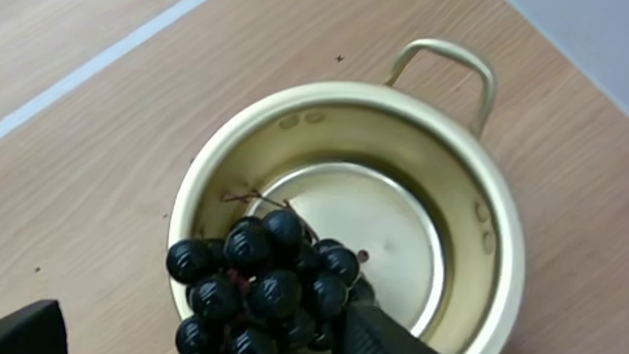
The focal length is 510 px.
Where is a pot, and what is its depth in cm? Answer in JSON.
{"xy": [384, 175], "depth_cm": 31.0}
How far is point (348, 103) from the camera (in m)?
0.264
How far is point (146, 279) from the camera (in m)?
0.313
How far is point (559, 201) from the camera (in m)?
0.300
